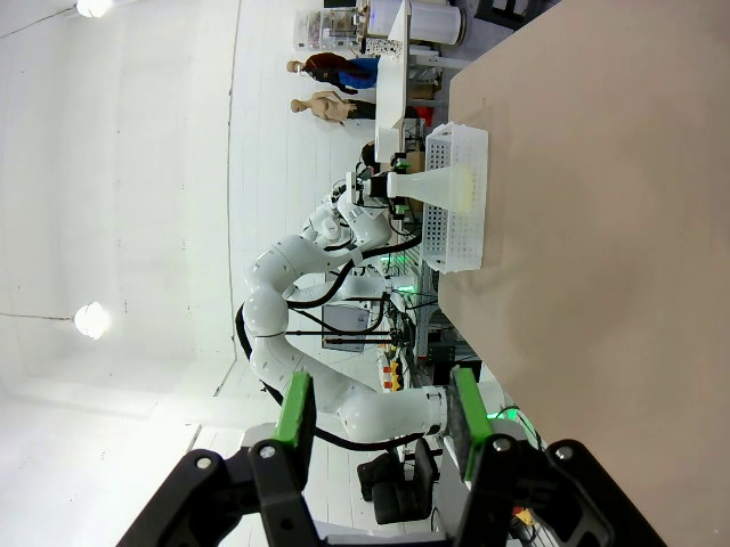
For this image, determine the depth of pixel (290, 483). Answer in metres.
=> 0.10
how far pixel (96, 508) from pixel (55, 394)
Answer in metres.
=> 1.62
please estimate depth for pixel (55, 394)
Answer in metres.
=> 2.96
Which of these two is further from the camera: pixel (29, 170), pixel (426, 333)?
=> pixel (29, 170)
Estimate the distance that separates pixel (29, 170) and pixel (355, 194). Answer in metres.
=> 4.33
